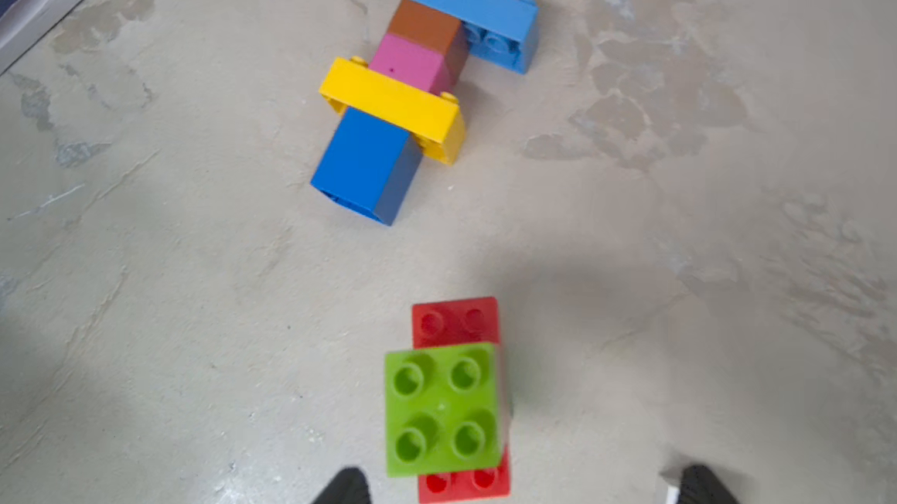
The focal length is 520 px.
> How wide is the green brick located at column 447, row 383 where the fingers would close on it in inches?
1.3 inches
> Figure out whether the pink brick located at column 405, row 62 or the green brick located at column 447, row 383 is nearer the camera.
the green brick
